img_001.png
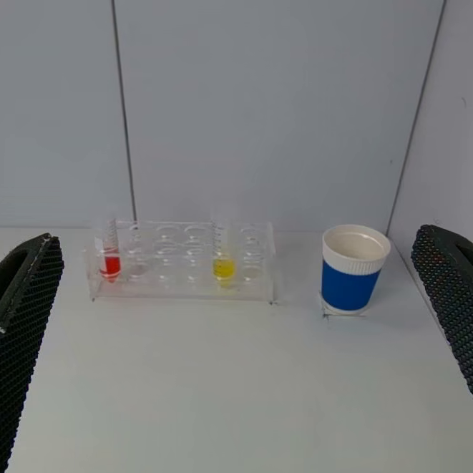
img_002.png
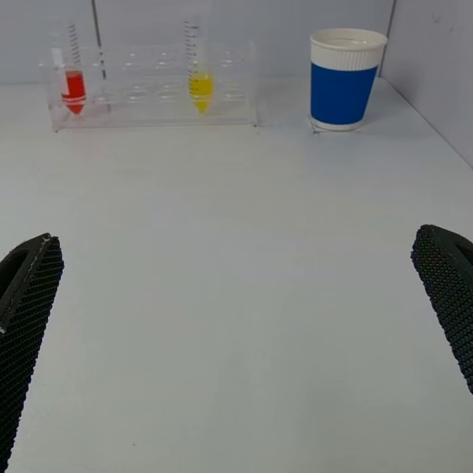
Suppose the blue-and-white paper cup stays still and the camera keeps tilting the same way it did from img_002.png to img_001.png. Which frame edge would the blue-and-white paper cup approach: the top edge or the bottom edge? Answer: the bottom edge
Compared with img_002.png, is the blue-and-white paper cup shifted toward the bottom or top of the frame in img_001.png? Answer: bottom
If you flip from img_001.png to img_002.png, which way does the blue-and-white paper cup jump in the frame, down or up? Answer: up
